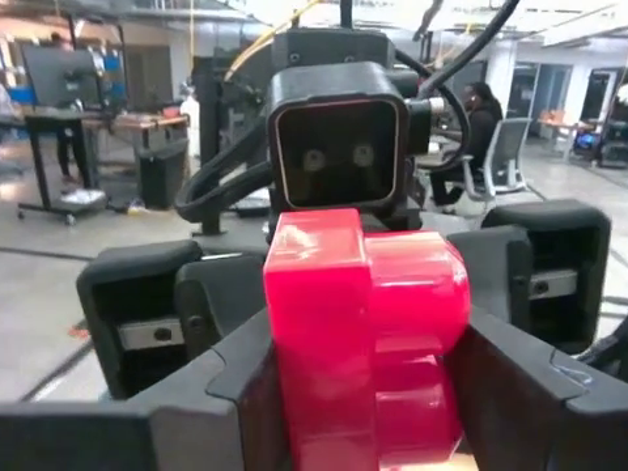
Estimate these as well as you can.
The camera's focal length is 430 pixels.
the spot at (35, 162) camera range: 4.16 m
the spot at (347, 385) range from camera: 0.08 m
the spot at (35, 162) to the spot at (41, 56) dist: 0.98 m
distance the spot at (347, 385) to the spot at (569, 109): 6.17 m
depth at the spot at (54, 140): 4.45 m
